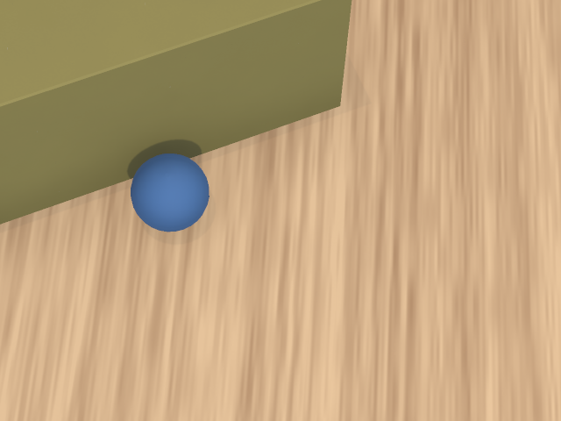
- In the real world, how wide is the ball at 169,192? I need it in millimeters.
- 34 mm
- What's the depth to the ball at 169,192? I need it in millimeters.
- 535 mm
